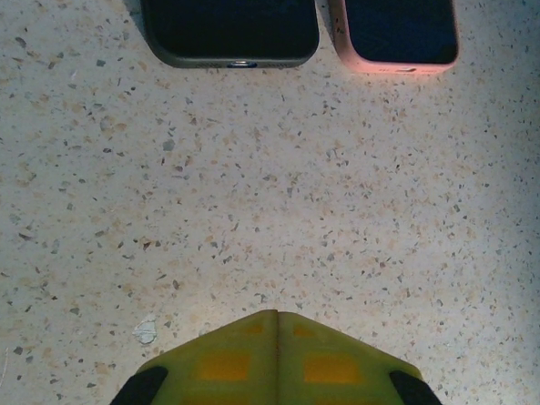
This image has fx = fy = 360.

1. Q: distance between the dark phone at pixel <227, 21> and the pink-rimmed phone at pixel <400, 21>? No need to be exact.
9 cm
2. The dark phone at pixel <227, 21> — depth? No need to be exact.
14 cm
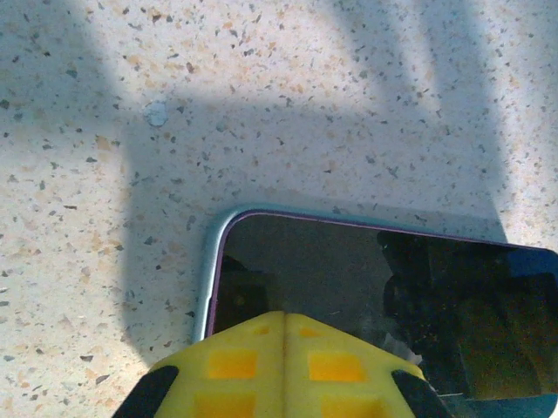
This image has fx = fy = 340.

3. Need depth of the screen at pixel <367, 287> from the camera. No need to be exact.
12 cm
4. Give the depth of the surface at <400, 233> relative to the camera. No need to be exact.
13 cm
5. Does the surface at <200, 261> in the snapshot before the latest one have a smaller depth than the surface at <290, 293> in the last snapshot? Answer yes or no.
No
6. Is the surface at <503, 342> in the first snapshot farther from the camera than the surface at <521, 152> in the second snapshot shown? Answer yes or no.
Yes
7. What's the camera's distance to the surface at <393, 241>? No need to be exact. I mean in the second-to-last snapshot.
18 cm
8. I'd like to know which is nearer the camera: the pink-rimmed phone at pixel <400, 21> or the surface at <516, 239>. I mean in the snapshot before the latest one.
The pink-rimmed phone at pixel <400, 21>
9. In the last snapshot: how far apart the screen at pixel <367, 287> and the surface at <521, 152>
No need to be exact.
12 cm
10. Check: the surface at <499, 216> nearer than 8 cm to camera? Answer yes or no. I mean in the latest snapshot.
No
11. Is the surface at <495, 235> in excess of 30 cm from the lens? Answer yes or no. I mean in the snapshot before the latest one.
No
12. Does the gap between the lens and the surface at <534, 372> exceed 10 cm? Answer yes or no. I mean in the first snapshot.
Yes
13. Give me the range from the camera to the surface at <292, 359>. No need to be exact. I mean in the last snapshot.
7 cm
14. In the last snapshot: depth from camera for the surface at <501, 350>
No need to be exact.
14 cm
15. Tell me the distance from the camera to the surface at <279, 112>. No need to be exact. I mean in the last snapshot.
12 cm
